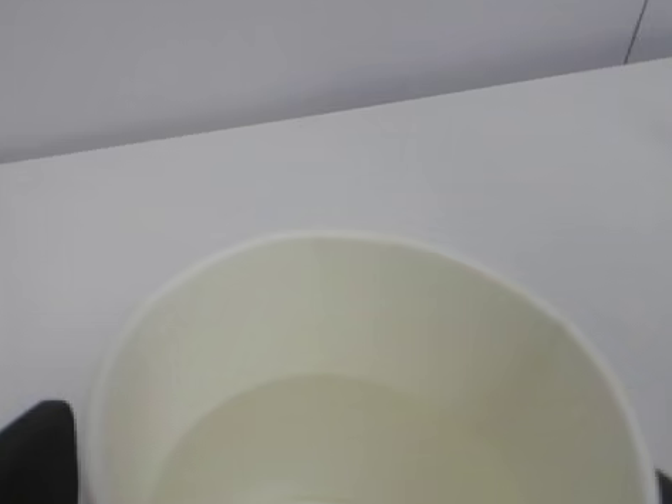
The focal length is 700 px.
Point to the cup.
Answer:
(372, 419)

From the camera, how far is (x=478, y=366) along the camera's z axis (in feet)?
0.39

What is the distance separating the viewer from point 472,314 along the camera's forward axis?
0.12 metres

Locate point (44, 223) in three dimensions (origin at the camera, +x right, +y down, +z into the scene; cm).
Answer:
(-10.7, -1.0, 25.4)

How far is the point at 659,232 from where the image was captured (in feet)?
0.96

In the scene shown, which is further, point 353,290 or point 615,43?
point 615,43

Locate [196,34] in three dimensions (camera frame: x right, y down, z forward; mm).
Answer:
(-61, -96, 306)

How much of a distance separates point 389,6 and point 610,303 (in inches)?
7.30

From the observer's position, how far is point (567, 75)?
1.387 ft

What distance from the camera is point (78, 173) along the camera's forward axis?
28.4 centimetres

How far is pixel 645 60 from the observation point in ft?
1.56

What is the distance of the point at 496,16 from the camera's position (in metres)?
0.39

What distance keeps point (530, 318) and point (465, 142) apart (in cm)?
24.1

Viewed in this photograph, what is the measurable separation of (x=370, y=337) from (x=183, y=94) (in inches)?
8.79

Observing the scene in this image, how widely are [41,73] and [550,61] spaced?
0.29m

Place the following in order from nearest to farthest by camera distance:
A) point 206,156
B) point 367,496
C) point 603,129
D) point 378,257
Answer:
point 378,257 → point 367,496 → point 206,156 → point 603,129

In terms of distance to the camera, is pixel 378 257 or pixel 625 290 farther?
pixel 625 290

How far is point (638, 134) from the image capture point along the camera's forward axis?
14.42 inches
